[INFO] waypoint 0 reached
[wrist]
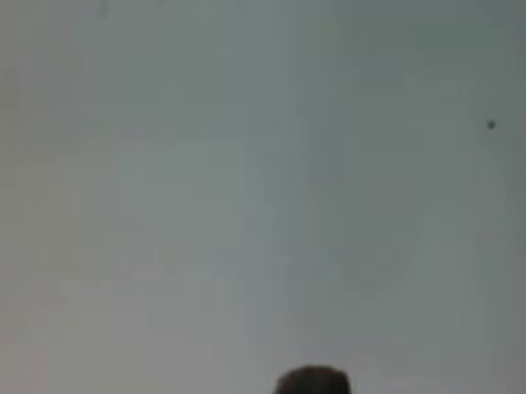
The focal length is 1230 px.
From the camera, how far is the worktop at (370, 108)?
The worktop at (370, 108) sits 33.3cm from the camera.
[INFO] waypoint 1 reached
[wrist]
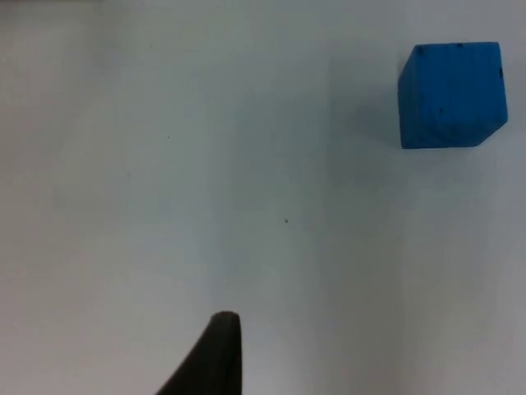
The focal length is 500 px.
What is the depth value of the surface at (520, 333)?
The surface at (520, 333) sits 30.9cm from the camera.
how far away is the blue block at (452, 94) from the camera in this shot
From the lens, the blue block at (452, 94) is about 28.9cm away.
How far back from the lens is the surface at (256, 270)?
The estimated depth of the surface at (256, 270) from the camera is 32.7cm.
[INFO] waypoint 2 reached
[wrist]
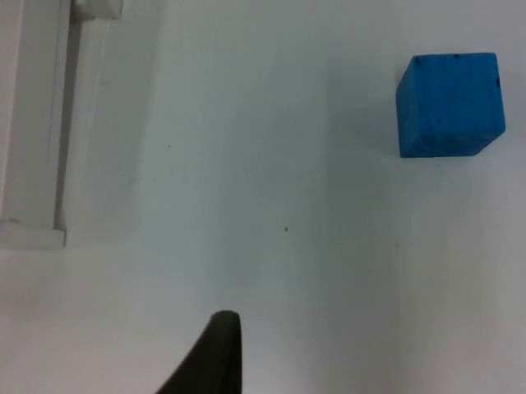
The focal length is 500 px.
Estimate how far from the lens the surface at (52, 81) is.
Relative to the camera, the surface at (52, 81) sits at a depth of 33.8cm.
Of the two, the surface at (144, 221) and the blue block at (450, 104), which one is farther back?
Between the surface at (144, 221) and the blue block at (450, 104), the more distant from the lens is the surface at (144, 221).
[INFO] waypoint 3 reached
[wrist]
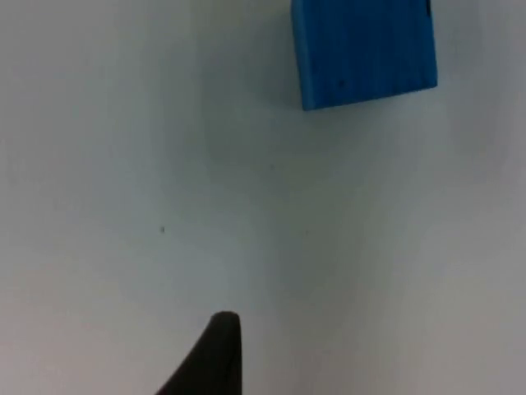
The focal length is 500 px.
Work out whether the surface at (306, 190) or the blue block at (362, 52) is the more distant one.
As for the surface at (306, 190) and the blue block at (362, 52), the farther away is the surface at (306, 190).
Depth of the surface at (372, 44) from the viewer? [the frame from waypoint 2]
Looking through the camera, the surface at (372, 44) is about 35.7cm away.
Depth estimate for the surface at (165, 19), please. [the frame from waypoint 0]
The camera sees the surface at (165, 19) at a depth of 34.7cm.
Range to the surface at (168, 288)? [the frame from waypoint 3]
Relative to the camera, the surface at (168, 288) sits at a depth of 25.9cm.
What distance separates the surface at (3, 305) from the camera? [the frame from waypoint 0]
The surface at (3, 305) has a depth from the camera of 34.6cm.
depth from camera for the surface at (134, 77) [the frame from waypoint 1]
Measured from the camera, the surface at (134, 77) is 35.9cm away.
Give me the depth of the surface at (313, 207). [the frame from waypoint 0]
The estimated depth of the surface at (313, 207) from the camera is 33.2cm.
